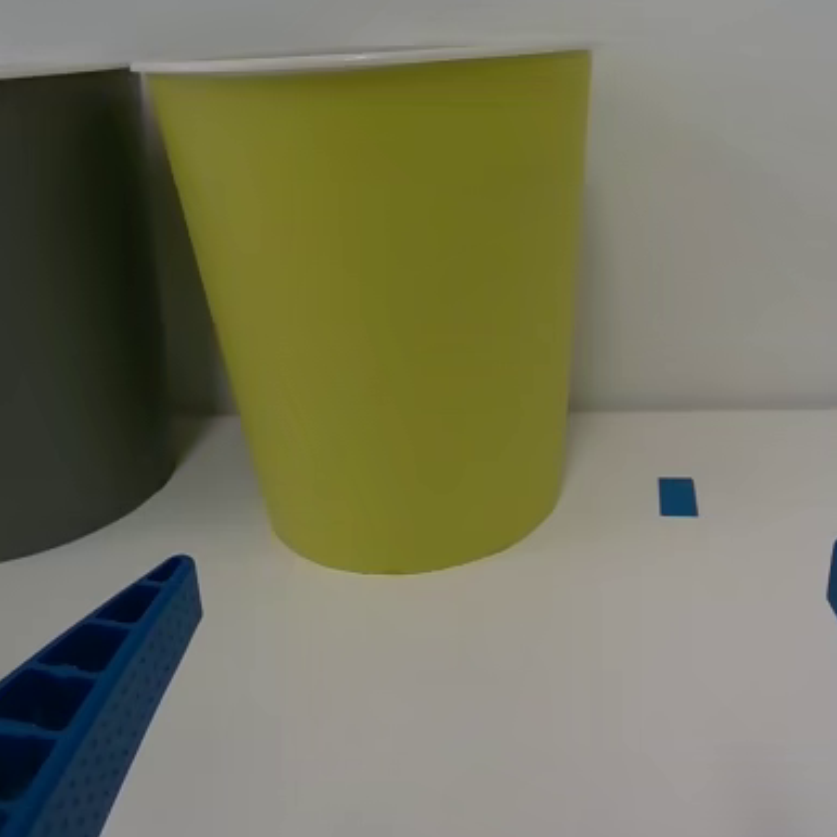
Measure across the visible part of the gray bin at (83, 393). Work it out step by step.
Actual size: about 23.0 cm
Edges: (85, 72), (85, 532)
Size in the image = 532 - 72 = 460 px
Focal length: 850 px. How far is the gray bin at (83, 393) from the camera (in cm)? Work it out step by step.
Distance = focal length * actual size / size in the image = 850 * 23.0 / 460 = 42.5 cm
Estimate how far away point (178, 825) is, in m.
0.273
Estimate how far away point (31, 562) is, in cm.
41.7
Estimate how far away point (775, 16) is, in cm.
46.7
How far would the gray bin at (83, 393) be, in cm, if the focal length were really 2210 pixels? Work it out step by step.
Distance = focal length * actual size / size in the image = 2210 * 23.0 / 460 = 110.5 cm
